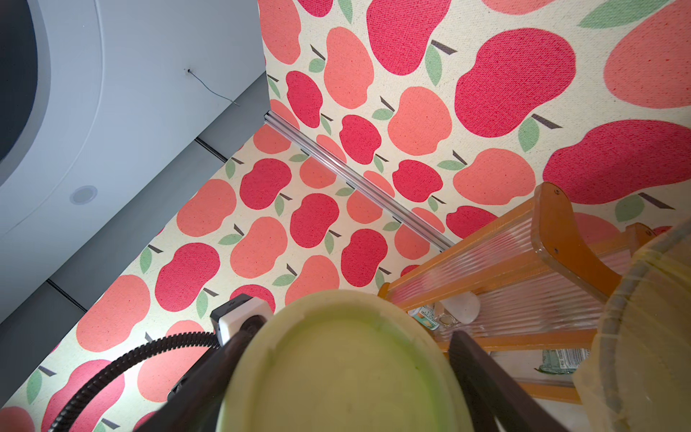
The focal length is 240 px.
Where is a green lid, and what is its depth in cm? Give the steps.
Pixel: (342, 365)
Edge pixels: (240, 360), (446, 360)
Size in the image = 446 − 240 = 206 px
True size ≈ 7.1 cm
Distance from the camera = focal length × true size ÷ size in the image = 240 × 7.1 ÷ 206 = 8.3 cm
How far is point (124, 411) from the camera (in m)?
0.601
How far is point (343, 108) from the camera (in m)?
0.669
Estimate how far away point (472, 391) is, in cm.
8.2
